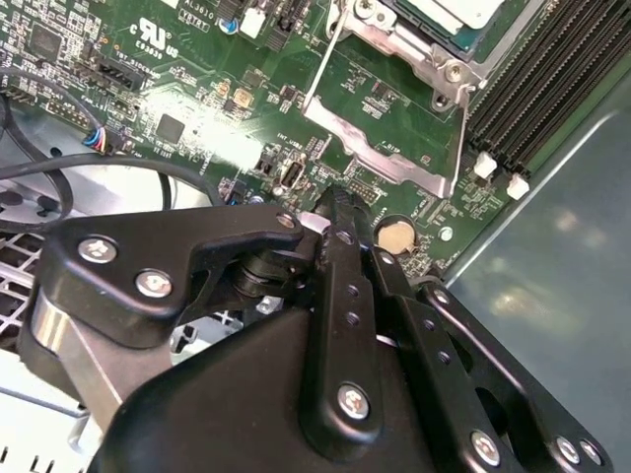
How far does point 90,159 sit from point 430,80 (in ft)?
0.51

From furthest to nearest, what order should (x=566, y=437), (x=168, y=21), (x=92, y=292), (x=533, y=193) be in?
(x=533, y=193) > (x=168, y=21) > (x=566, y=437) > (x=92, y=292)

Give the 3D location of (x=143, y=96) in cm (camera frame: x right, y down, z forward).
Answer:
(-7.6, -6.2, 17.3)

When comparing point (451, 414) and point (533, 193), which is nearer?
point (451, 414)

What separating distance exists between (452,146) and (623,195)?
7.7 centimetres

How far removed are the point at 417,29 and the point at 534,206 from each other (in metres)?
0.10

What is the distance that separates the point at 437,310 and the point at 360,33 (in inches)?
4.48

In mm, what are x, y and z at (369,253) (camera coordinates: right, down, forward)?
(18, 6, 130)

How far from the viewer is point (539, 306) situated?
0.21 m

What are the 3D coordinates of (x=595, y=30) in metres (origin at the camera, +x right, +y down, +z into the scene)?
(0.116, -0.085, 0.160)

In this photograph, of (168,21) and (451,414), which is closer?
(451,414)

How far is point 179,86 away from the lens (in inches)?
6.74

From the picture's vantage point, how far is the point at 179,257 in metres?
0.08

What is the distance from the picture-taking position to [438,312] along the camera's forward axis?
0.11 m

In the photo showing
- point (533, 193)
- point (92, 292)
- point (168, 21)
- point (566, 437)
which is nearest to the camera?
point (92, 292)

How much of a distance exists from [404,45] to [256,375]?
14.5 cm

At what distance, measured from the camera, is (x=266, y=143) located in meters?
0.18

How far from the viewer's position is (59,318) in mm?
67

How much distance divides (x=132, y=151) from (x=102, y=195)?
42 millimetres

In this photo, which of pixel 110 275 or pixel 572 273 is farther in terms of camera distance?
pixel 572 273

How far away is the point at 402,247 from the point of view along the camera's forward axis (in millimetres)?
207

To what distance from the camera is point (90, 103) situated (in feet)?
0.57

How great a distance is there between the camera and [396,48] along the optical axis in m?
0.16
